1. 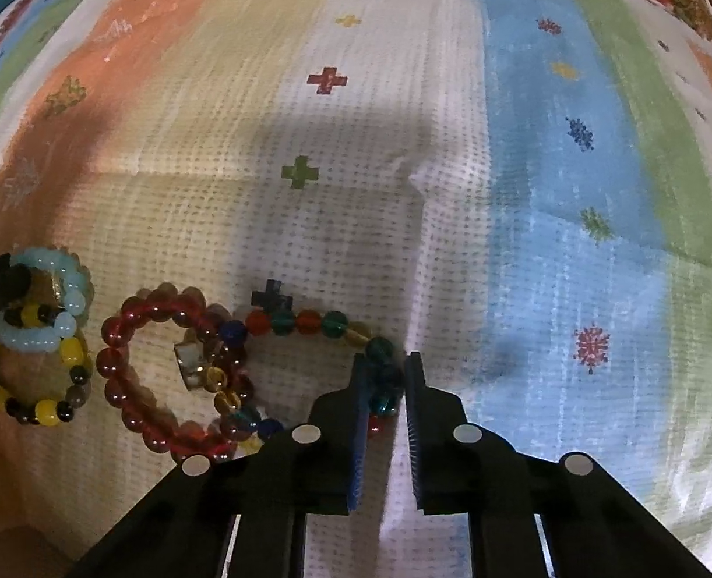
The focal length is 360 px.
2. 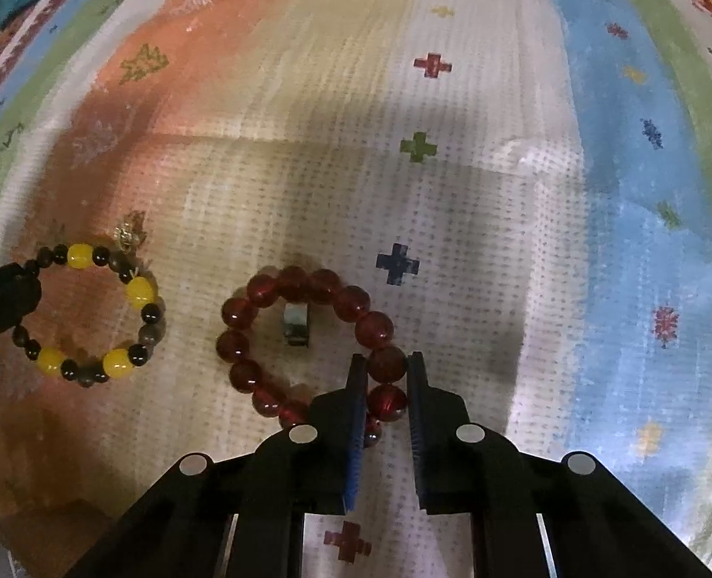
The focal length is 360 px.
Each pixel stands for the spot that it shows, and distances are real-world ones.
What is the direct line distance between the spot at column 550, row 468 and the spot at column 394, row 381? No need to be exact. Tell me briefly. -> approx 0.06 meters
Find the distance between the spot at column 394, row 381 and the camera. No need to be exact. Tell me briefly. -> 0.12 meters from the camera.
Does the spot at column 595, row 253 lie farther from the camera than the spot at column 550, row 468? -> Yes
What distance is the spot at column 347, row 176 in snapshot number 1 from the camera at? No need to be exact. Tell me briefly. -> Roughly 0.14 meters from the viewpoint.
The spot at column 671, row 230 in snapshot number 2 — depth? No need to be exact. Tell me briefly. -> Maybe 0.13 meters.
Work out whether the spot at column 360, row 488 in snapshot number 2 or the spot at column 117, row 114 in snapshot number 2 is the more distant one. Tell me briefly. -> That's the spot at column 117, row 114 in snapshot number 2.
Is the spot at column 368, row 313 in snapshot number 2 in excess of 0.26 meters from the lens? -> No
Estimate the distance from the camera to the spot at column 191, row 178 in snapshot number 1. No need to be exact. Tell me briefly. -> About 0.14 meters from the camera.
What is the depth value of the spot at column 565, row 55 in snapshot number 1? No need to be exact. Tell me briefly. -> Close to 0.18 meters.
